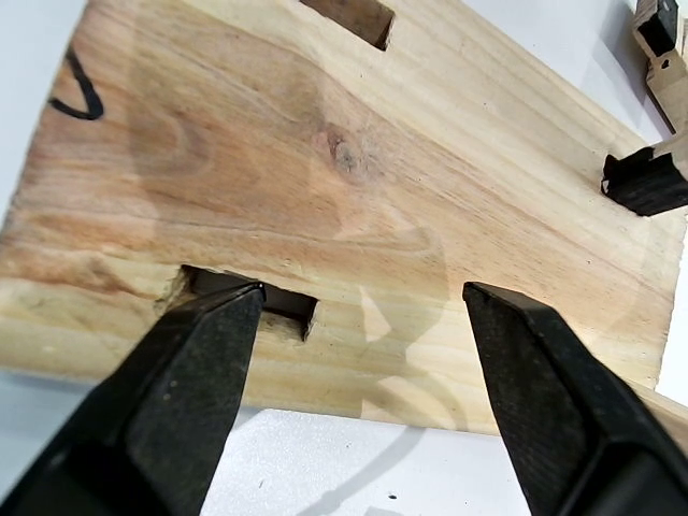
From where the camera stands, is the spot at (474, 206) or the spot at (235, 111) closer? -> the spot at (235, 111)
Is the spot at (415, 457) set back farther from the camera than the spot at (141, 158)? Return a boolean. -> true
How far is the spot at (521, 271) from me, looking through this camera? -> 0.14 meters
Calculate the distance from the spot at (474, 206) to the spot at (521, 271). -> 0.04 meters
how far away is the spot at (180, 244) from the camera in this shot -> 0.09 meters
